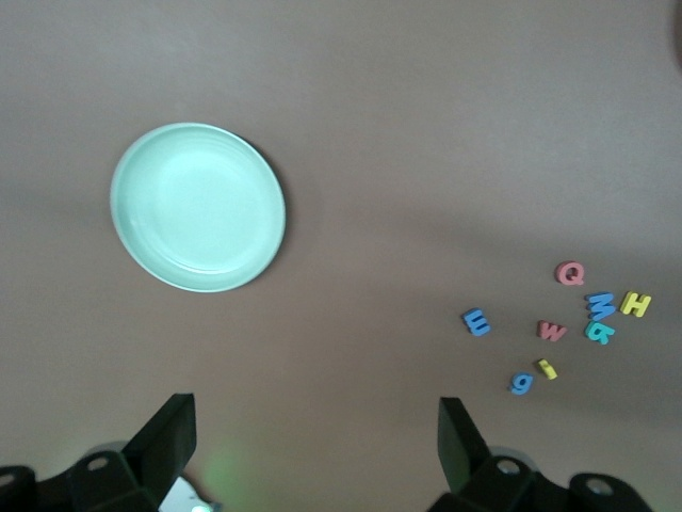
Please tell me the depth of the spot at (237, 310) as seen from the camera.
0.547 m

Is it the spot at (162, 383) or the spot at (531, 476) that's farther from the camera?
The spot at (162, 383)

Which one is less deep in the scene, the spot at (133, 308) or the spot at (273, 65)?
The spot at (273, 65)

Is it the spot at (620, 148) or the spot at (28, 427) that's closer to the camera?
The spot at (620, 148)

Find the real distance, not the image one, between the spot at (237, 310) and the spot at (273, 65).
0.304 m

